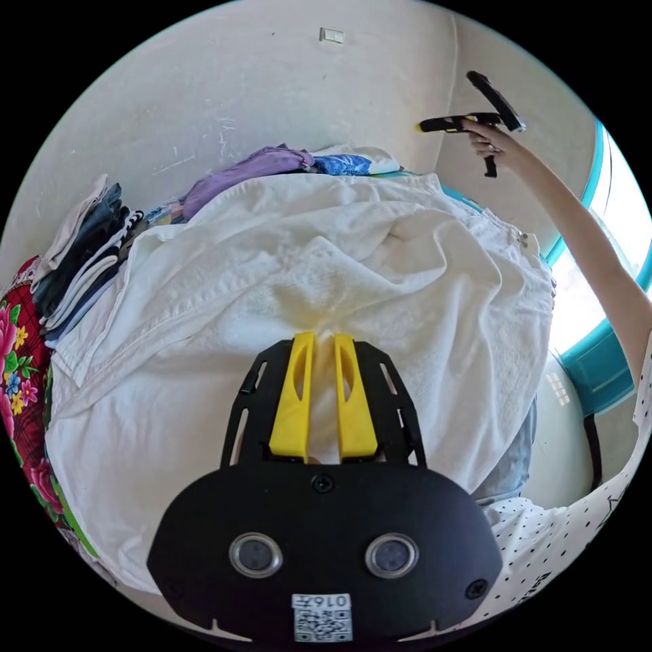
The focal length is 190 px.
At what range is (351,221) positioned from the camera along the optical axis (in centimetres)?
25.1

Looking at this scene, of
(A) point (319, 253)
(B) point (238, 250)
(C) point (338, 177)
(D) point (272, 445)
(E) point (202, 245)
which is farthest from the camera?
(C) point (338, 177)

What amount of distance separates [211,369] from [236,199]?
1.436 ft

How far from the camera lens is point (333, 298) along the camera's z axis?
0.615ft

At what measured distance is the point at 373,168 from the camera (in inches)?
24.25

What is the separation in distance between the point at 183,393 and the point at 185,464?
0.079m

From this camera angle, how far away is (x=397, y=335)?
0.205 m

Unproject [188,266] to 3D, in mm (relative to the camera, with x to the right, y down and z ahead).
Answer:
(-217, -102, 234)

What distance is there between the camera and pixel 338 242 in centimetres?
25.1

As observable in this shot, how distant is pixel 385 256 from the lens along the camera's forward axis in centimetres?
28.4

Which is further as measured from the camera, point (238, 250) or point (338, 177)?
point (338, 177)

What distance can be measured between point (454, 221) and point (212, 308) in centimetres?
37.1

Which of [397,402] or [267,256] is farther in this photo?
[267,256]

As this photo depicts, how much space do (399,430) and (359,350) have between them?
0.162 ft

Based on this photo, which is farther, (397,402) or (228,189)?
(228,189)

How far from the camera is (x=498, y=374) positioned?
0.181 metres

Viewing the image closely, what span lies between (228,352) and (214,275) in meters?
0.123

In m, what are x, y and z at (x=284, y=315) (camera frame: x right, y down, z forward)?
(-0.046, -0.017, 0.185)

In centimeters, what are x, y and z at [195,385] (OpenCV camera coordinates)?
(-14.9, 5.8, 17.5)

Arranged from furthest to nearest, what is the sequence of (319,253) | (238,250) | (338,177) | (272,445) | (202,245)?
(338,177) > (202,245) > (238,250) > (319,253) > (272,445)

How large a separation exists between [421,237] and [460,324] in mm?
150

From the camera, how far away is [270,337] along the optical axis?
182 mm

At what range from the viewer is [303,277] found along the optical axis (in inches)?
6.80
